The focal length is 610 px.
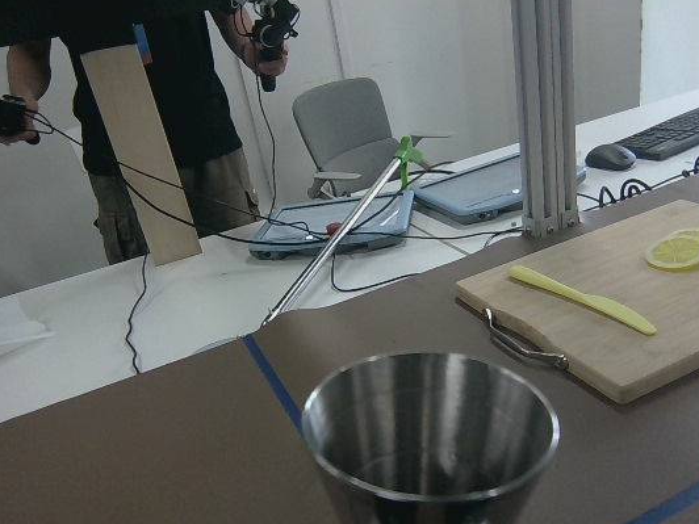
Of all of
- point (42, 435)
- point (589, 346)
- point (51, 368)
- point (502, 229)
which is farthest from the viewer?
point (502, 229)

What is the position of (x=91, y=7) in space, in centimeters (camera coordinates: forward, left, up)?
(104.0, 42.5, 42.0)

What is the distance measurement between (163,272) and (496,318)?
0.766 m

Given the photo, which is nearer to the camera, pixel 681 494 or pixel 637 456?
pixel 681 494

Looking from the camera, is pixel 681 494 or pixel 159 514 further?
pixel 159 514

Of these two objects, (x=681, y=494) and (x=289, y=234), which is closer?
(x=681, y=494)

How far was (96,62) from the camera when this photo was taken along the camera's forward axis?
105.8 cm

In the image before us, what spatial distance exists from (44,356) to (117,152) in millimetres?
383

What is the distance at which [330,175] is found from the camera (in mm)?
2083

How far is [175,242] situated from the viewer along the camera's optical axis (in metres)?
1.197

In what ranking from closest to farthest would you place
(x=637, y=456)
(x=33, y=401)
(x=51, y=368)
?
(x=637, y=456)
(x=33, y=401)
(x=51, y=368)

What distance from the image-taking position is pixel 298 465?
0.453 m

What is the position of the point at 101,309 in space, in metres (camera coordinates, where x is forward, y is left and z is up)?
(1.061, 0.422, -0.081)

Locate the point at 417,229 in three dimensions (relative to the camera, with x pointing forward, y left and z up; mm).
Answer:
(1135, -126, 61)

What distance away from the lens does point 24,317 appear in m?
1.020

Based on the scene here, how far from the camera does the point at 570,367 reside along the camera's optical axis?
48.8cm

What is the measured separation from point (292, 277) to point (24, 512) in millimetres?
615

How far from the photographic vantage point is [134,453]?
0.504 meters

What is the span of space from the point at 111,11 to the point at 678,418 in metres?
1.040

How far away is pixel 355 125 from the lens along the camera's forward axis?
2.339 m

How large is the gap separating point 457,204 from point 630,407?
0.733 meters

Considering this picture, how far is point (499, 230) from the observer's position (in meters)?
1.063

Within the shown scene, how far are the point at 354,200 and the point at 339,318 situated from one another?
2.092ft
